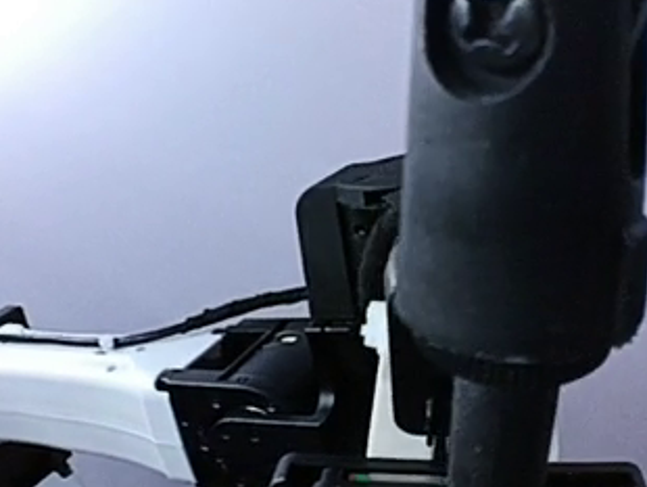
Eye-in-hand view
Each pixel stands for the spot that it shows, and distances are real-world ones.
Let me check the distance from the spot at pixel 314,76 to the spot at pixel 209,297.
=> That's roughly 20.2 centimeters.
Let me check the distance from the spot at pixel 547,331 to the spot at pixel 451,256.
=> That's roughly 1.1 centimeters.
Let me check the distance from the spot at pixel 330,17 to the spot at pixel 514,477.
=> That's roughly 53.4 centimeters.
